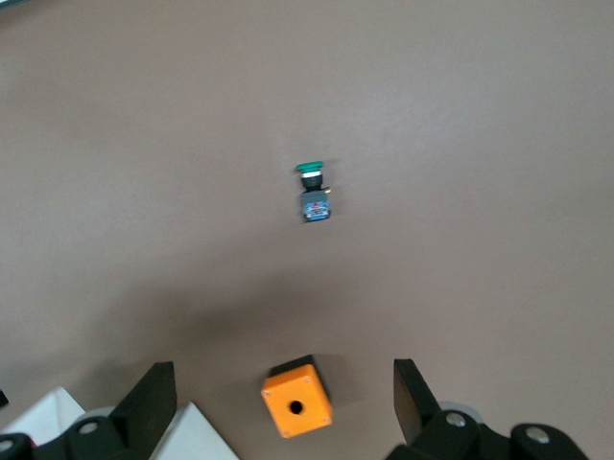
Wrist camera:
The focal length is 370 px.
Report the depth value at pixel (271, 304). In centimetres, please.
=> 55.5 cm
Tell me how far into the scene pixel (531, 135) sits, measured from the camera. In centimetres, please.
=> 48.6 cm
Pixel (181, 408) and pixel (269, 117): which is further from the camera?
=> pixel (181, 408)
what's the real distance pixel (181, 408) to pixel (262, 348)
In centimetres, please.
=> 17.5 cm
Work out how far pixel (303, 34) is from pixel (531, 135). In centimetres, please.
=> 33.1 cm
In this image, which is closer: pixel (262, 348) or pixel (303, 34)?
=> pixel (303, 34)
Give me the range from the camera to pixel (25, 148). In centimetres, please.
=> 54.9 cm
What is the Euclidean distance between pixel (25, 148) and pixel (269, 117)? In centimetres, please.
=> 37.2 cm
